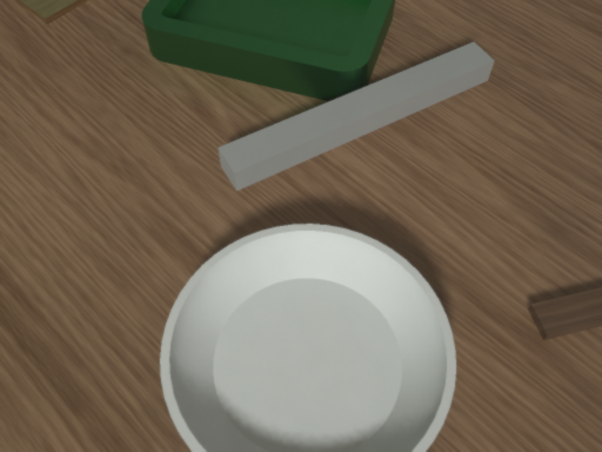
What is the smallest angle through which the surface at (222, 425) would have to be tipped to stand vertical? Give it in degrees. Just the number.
51
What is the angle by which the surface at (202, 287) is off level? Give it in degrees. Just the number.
57
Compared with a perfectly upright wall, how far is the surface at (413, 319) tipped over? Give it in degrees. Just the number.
47
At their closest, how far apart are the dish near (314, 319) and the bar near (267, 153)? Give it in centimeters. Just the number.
3
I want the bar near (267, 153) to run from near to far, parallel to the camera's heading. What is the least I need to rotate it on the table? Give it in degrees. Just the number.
60
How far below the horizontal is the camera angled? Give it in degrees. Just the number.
57
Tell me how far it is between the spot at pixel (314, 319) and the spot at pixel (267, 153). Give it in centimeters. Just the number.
7
